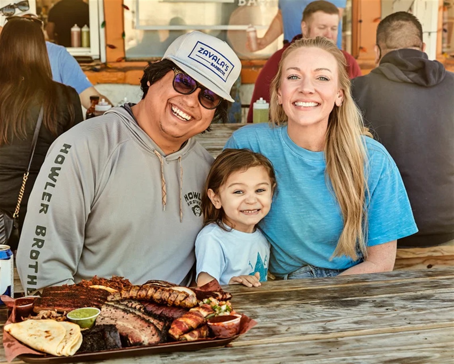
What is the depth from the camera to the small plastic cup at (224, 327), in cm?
161.4
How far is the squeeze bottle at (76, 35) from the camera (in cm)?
711.7
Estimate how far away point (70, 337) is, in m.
1.509
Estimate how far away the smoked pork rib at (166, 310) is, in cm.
172.4
